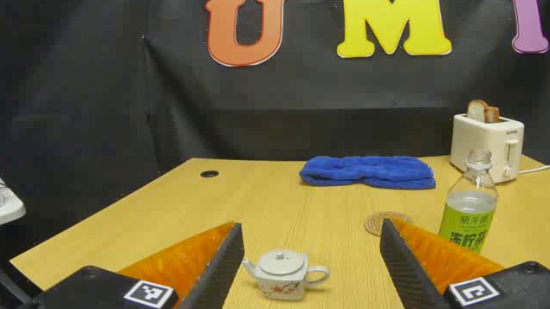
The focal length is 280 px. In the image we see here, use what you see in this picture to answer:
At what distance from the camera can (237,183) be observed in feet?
2.247

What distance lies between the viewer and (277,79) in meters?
0.790

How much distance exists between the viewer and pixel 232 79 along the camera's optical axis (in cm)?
83.3

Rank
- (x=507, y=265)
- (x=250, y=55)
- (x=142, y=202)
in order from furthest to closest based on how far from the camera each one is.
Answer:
(x=250, y=55), (x=142, y=202), (x=507, y=265)

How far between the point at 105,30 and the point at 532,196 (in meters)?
1.328

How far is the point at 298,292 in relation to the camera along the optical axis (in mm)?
279

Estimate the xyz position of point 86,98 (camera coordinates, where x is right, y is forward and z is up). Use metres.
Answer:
(-0.631, 0.740, 0.175)

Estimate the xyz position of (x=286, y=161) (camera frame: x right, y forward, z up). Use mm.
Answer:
(34, 850, -25)

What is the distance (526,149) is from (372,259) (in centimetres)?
68.5

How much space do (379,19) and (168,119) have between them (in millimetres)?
794

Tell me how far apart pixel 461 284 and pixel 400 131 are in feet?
2.332

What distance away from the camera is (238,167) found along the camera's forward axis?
0.803 meters

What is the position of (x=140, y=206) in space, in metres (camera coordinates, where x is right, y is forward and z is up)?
(-0.296, 0.552, -0.139)

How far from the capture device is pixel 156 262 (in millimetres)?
107

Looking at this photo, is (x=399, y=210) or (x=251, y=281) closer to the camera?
(x=251, y=281)

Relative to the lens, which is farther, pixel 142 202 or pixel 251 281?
pixel 142 202

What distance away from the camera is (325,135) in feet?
2.565

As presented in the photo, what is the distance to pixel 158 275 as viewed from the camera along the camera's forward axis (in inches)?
3.87

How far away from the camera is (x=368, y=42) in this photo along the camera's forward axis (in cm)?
67.7

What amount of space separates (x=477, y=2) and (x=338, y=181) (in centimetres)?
70.4

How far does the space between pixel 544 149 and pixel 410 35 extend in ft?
2.027

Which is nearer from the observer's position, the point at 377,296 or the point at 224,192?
the point at 377,296

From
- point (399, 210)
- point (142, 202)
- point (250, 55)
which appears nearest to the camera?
point (399, 210)
